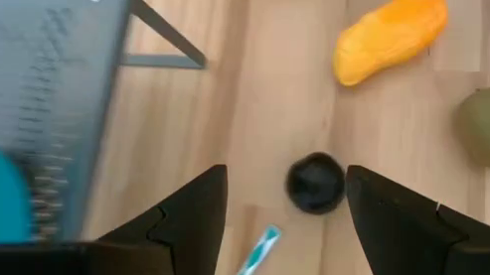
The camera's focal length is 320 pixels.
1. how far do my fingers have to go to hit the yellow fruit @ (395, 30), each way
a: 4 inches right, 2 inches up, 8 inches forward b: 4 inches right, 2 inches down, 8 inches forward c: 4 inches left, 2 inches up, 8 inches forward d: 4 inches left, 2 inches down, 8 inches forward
a
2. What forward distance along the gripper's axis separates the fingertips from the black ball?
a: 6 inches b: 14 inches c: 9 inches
a
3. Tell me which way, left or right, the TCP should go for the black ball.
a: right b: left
a
